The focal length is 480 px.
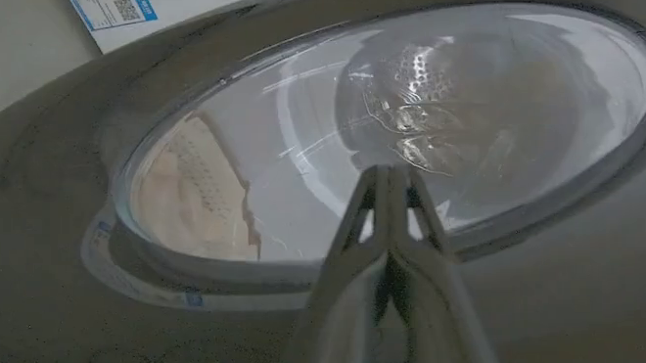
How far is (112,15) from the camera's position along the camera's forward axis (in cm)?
64.9

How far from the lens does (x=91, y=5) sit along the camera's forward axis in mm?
653

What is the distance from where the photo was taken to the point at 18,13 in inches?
23.61

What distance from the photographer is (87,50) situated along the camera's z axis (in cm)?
68.4
